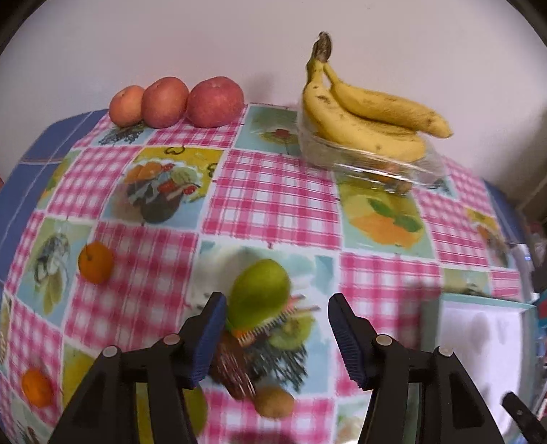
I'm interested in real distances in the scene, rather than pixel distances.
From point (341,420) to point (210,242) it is 7.2 inches.
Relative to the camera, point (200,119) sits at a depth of 10.0 inches.
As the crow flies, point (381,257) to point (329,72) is 7.8 inches.
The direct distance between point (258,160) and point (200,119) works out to 4.0 inches.
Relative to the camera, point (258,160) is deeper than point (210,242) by 2.5 inches.
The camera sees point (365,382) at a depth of 2.2 inches.
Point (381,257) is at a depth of 7.3 inches.
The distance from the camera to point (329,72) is 7.6 inches.
